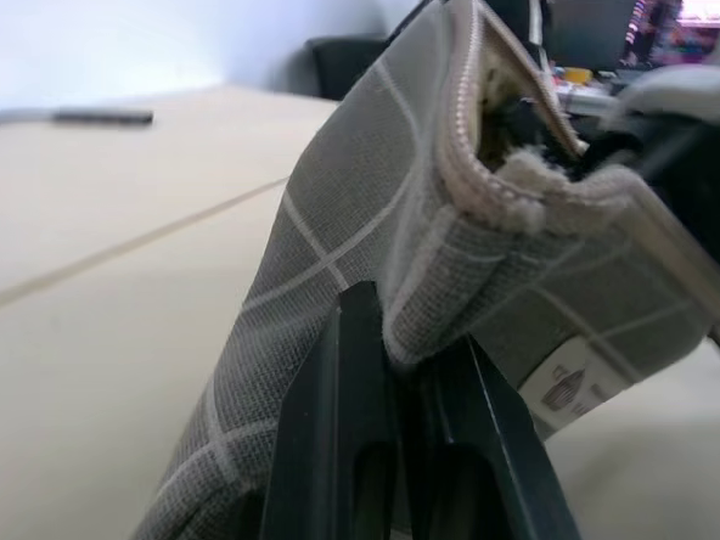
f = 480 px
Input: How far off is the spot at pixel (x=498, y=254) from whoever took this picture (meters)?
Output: ~0.057 meters
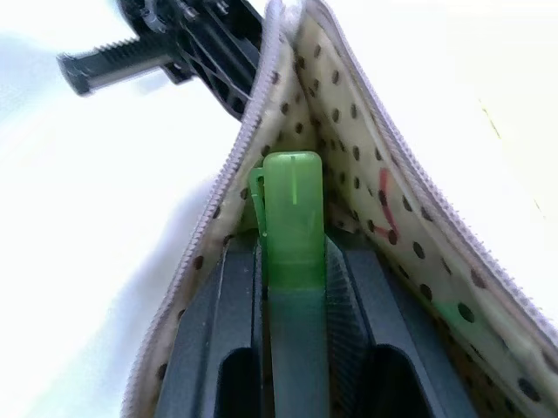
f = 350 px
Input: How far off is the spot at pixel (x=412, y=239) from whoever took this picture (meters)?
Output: ~0.076 meters
